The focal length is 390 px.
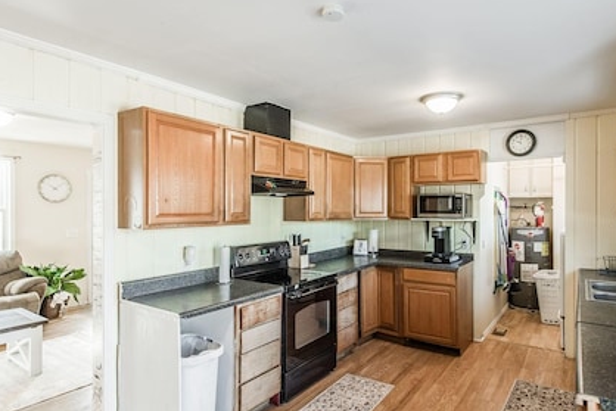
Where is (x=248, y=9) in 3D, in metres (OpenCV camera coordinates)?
(-0.28, -0.94, 1.87)

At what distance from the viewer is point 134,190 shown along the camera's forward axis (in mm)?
2538

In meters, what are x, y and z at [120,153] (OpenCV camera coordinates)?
(-1.24, -0.34, 2.64)

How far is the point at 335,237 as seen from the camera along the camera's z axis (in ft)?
15.9

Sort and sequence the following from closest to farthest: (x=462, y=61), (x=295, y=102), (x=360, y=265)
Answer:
(x=462, y=61) < (x=295, y=102) < (x=360, y=265)

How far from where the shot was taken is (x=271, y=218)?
394 cm

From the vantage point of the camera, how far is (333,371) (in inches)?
139

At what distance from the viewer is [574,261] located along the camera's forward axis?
371cm

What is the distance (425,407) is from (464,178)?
92.6 inches

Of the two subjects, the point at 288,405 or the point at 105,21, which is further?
the point at 288,405

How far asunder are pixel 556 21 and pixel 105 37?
240cm

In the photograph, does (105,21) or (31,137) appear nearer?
(105,21)

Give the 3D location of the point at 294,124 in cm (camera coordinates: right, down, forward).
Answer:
(-14, -88, 420)

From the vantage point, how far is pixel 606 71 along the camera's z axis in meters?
2.56

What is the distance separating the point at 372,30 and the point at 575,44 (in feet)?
3.96

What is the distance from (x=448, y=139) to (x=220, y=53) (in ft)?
10.1

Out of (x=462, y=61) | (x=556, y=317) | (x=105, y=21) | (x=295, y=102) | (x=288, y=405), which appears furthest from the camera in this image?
(x=556, y=317)

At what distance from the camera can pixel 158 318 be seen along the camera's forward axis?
2356 mm

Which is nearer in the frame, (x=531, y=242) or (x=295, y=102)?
(x=295, y=102)

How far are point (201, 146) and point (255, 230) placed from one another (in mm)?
1195

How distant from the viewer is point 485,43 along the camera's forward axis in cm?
218

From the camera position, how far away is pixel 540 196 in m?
5.57

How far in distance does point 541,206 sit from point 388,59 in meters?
4.54
